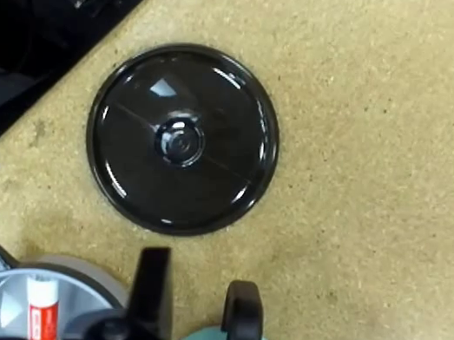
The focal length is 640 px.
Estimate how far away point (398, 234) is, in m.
0.422
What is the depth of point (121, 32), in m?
0.406
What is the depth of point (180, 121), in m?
0.403
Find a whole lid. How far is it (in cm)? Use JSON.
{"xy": [222, 174], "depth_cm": 40.9}
